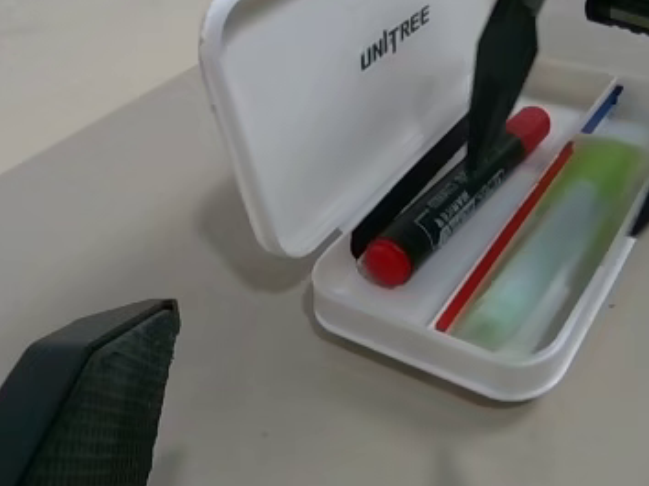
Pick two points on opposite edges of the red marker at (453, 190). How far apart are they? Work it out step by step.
Real span ~ 1.7 cm
Edges: (441, 178), (473, 210)
Apparent span = sqrt((473 - 441)**2 + (210 - 178)**2) = 45 px
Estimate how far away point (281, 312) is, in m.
0.24
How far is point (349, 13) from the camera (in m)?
0.23
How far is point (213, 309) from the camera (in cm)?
24.6
